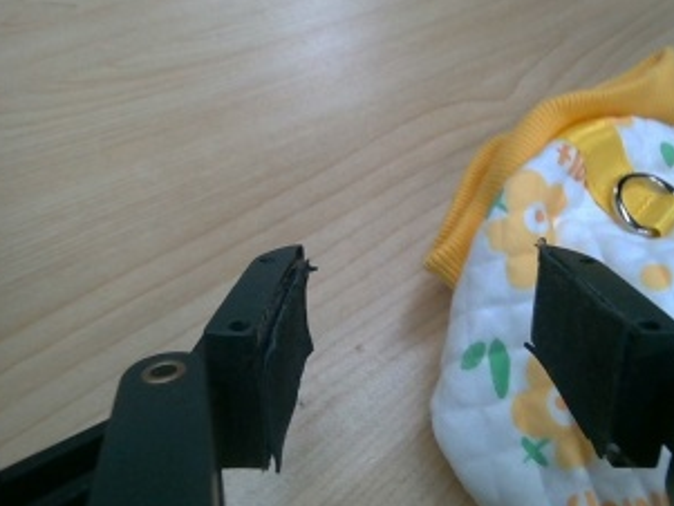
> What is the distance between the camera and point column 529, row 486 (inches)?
I'd say 4.3 in.
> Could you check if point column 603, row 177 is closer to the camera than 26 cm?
Yes.
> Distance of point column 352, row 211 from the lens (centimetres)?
Around 18.2 cm.
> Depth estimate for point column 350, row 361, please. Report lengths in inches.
Looks like 6.0 in.
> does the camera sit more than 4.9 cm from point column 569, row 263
Yes.
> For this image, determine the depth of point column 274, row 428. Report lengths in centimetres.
Somewhere near 7.6 cm.
